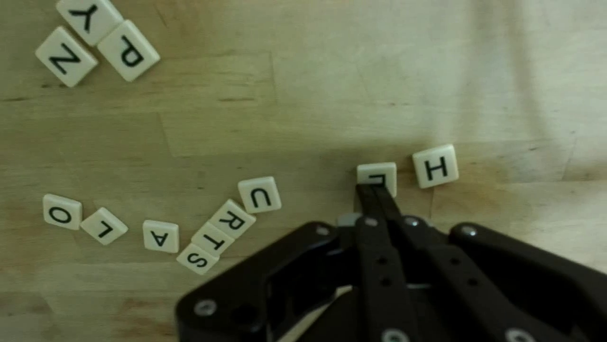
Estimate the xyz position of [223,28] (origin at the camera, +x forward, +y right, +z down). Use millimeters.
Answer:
(142, -34, -59)

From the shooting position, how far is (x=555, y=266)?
10.1 cm

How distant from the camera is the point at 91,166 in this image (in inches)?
7.02

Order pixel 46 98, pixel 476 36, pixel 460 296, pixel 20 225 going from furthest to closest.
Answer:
pixel 20 225
pixel 46 98
pixel 476 36
pixel 460 296

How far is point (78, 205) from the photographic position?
188mm

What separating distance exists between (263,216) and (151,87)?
0.276 ft

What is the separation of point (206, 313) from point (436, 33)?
0.425 feet

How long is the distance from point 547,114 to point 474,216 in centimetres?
5.9

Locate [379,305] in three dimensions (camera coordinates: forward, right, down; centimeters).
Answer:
(7.8, 1.6, 3.0)

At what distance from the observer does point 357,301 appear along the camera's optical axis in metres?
0.086

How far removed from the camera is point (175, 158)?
0.174 m

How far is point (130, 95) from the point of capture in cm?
15.8

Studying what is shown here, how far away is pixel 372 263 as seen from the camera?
0.314 feet

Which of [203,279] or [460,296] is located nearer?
[460,296]

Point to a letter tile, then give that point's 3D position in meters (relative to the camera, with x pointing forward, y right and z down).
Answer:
(378, 172), at (0.169, 0.035, 0.000)

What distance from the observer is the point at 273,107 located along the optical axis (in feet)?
0.517

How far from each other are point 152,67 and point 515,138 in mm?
166

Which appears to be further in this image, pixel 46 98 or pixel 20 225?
pixel 20 225
